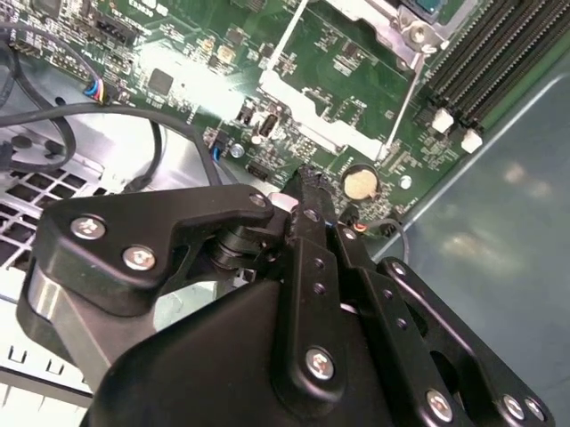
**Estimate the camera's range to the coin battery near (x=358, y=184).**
around 0.206 meters

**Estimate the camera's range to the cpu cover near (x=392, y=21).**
around 0.158 meters

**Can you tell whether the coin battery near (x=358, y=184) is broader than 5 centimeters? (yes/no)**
no

